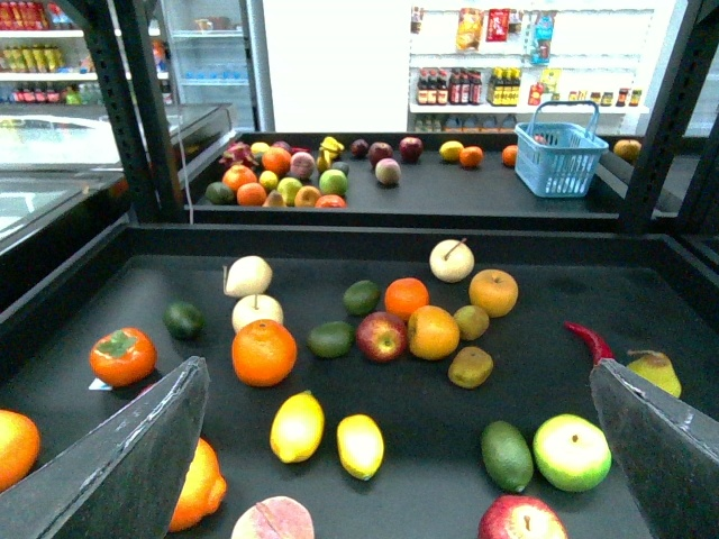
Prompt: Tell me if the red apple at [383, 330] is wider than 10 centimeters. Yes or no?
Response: No

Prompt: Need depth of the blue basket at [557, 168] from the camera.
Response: 134.1 centimeters

